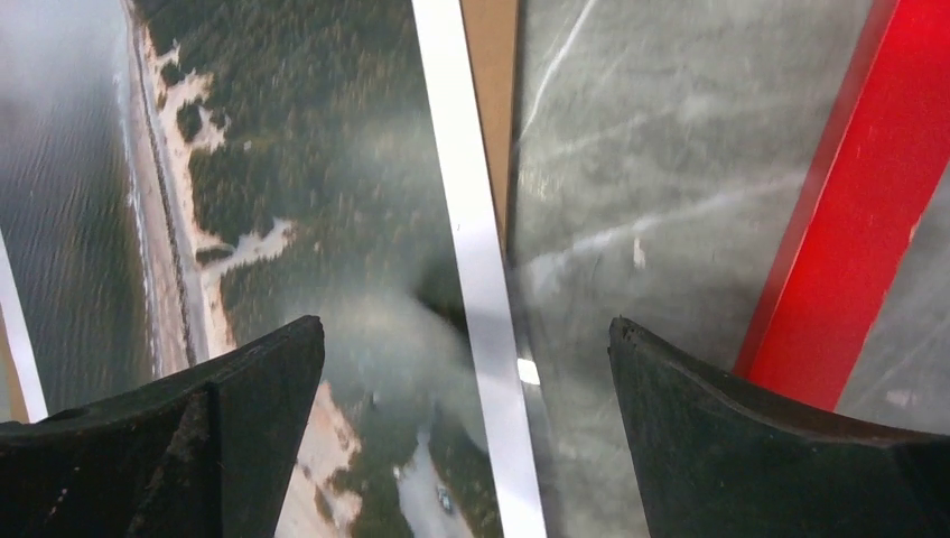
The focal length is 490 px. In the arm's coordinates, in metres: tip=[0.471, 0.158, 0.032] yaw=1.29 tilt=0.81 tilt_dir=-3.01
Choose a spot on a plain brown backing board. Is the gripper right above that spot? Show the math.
Plain brown backing board: pixel (493, 84)
Going straight down, the gripper lands at: (485, 316)
Offset right in the picture ≈ 0.002 m
Offset up in the picture ≈ 0.075 m
Picture right, in the arm's axes = (cos(yaw), sin(yaw)) = (cos(1.29), sin(1.29)) = (0.277, 0.961)
Picture up, in the arm's axes = (-sin(yaw), cos(yaw)) = (-0.961, 0.277)
Move = offset right × picture right + offset up × picture up = 0.002 × (0.277, 0.961) + 0.075 × (-0.961, 0.277) = (-0.072, 0.023) m
New position = tip + move = (0.471, 0.158) + (-0.072, 0.023) = (0.399, 0.181) m
Distance to move = √((-0.072)² + 0.023²) = 0.076 m
Lined up (within 0.02 m)? 0.076 ≥ 0.02, so no
